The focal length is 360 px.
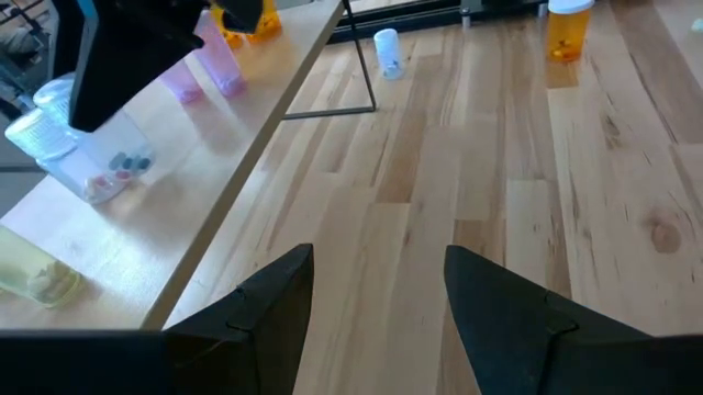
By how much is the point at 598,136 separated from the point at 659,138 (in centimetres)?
4.7

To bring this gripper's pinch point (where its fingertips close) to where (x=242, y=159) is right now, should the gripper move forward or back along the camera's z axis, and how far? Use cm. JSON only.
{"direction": "forward", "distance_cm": 11.7}

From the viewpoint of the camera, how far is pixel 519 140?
36.6 centimetres

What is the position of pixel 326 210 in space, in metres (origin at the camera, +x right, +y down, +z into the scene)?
(-0.029, 0.010, 0.380)

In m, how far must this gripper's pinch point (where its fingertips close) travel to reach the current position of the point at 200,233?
0.126

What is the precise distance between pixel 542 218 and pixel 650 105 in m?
0.178

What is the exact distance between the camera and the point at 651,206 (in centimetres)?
27.9

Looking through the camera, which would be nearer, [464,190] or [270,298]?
[270,298]

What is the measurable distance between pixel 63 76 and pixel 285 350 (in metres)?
0.208

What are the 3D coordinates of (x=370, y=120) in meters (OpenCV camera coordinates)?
(0.022, -0.105, 0.464)

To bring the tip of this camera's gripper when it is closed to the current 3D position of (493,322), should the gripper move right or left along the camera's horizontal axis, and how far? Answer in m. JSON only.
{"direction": "right", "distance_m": 0.021}

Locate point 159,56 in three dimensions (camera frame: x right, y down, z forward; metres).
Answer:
(-0.098, -0.073, 0.178)

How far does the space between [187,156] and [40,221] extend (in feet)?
0.371

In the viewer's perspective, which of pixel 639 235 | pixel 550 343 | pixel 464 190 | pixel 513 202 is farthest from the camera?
pixel 464 190

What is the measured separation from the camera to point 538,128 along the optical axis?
14.56 inches

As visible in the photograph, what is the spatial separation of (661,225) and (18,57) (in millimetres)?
4100

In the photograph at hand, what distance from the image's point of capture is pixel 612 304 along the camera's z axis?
24.2 centimetres

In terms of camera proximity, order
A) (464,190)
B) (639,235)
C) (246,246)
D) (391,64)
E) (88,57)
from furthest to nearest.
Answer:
1. (391,64)
2. (246,246)
3. (464,190)
4. (639,235)
5. (88,57)

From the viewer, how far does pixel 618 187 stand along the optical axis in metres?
0.299

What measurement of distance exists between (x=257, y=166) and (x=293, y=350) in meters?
0.412

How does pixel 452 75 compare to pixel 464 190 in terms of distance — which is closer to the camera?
pixel 464 190

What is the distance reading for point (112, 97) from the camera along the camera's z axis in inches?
7.02

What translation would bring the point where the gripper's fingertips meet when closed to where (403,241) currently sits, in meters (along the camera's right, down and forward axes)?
(0.035, 0.019, 0.216)

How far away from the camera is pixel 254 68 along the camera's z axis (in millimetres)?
315

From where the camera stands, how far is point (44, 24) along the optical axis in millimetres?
2901

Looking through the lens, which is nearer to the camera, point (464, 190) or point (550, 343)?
point (550, 343)

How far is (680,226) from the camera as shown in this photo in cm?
26.4
